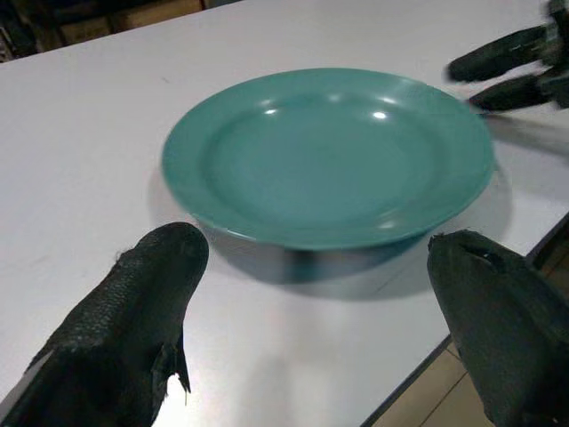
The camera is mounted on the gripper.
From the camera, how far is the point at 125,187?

10.6 inches.

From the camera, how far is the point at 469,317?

3.2 inches.

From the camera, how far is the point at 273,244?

7.1 inches.

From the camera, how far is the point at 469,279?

3.2 inches.

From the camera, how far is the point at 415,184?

9.5 inches.

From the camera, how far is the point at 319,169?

10.2 inches.

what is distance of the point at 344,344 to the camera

6.8 inches.

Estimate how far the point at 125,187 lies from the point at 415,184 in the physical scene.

8.2 inches.

